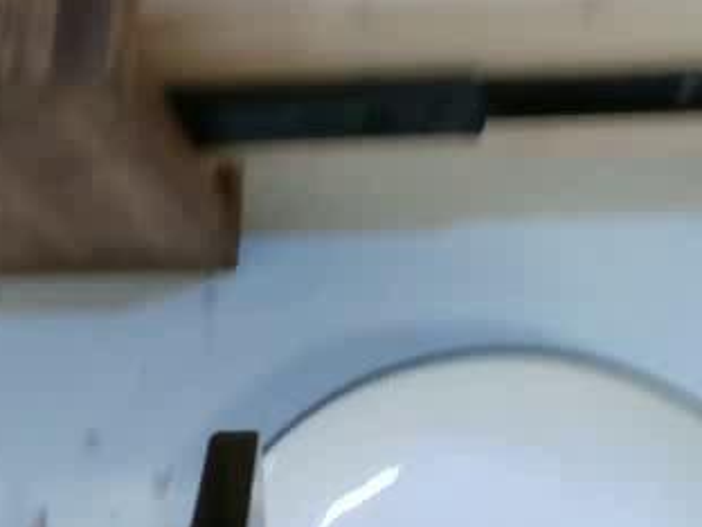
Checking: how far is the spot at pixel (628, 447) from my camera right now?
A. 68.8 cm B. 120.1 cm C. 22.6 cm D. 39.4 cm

D. 39.4 cm

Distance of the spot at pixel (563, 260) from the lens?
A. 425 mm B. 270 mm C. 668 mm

A. 425 mm

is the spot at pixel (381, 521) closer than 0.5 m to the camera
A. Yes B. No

A. Yes

